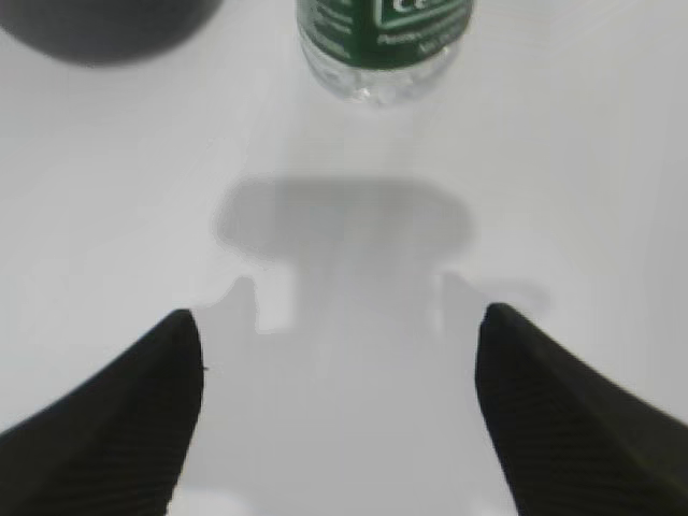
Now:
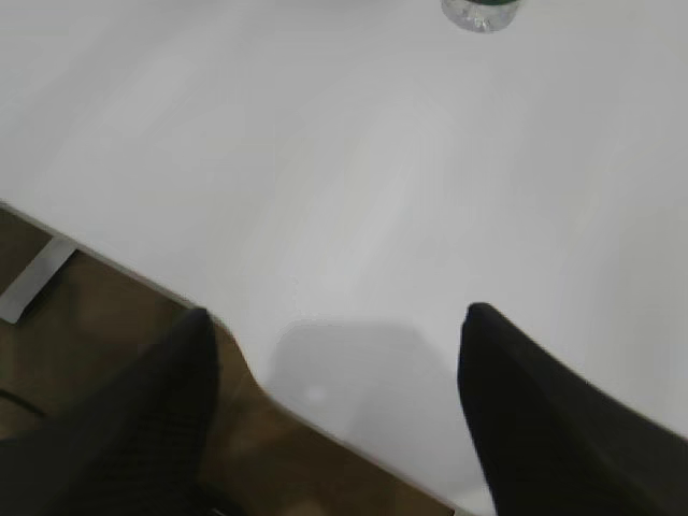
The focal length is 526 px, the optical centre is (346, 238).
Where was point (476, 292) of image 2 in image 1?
out of view
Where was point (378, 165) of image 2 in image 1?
out of view
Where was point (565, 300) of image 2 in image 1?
out of view
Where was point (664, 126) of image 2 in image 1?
out of view
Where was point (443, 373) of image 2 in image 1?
out of view
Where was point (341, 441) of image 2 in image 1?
out of view
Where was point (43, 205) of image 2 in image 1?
out of view
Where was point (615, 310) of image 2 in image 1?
out of view
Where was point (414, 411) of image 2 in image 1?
out of view
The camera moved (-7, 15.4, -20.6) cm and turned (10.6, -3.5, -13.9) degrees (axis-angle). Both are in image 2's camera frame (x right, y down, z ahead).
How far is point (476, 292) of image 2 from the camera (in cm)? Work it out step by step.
In image 1: out of view, so can't triangulate
Depth by eye ≈ 29.3 cm
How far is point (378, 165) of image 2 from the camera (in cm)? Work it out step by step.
In image 1: out of view, so can't triangulate
Depth by eye ≈ 33.2 cm
